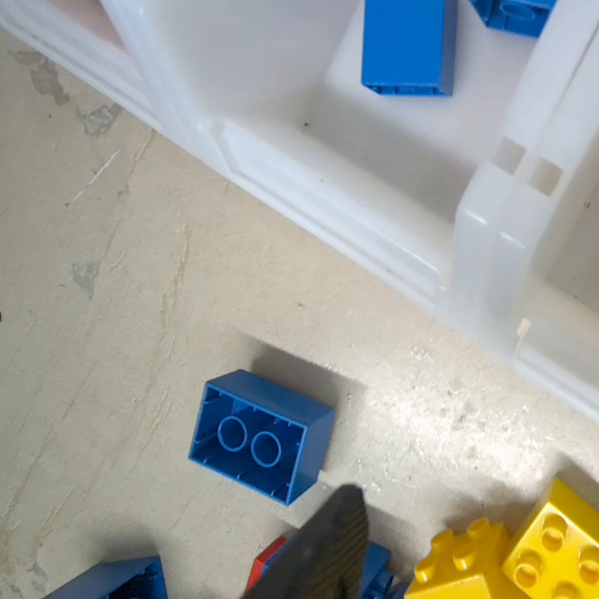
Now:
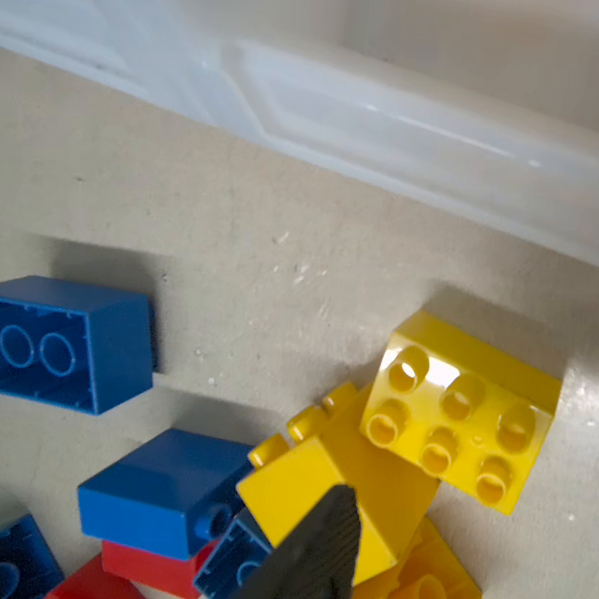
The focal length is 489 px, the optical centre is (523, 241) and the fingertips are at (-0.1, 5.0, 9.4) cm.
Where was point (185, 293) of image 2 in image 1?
[361, 412]
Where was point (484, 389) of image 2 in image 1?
out of view
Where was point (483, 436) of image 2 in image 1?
out of view
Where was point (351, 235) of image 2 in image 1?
[513, 406]
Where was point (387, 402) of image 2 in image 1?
[528, 552]
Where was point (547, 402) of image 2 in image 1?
out of view
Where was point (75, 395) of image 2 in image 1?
[272, 485]
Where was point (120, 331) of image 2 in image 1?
[317, 441]
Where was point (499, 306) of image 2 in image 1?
out of view
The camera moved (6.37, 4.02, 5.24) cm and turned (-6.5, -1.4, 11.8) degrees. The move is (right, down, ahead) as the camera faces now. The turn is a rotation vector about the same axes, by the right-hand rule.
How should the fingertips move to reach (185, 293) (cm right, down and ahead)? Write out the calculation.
In image 1: (361, 412)
Lens distortion: small
Without the rotation = (361, 412) rotated by (6.5, 1.4, -11.8) degrees = (411, 378)
Shift in x = 411 - 185 = 226 px
Pixels from centre = 411 - 523 = -112 px
Depth = (focal length * move right - pixels from centre * move ahead) / shift = (489 * 6.37 - (-112) * 5.24) / 226 = (3114.93 - (-586.88)) / 226 = 3701.81 / 226 = 16.4 cm
Right of the camera ~ -11.4 cm
Down from the camera ~ 1.6 cm
From the fingertips = (right, down, depth) - fingertips = (-11.4, 1.6, 16.4) - (-0.1, 5.0, 9.4) = (-11.3, -3.4, 7.0) cm
Would the fingertips close on that exact spot? no
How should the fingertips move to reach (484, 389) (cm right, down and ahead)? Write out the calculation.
In image 1: out of view, so can't triangulate
Depth ~ 12.9 cm
Right of the camera ~ -1.0 cm
Down from the camera ~ 3.7 cm
From the fingertips = (right, down, depth) - fingertips = (-1.0, 3.7, 12.9) - (-0.1, 5.0, 9.4) = (-0.9, -1.3, 3.5) cm
Would the fingertips close on that exact spot? no
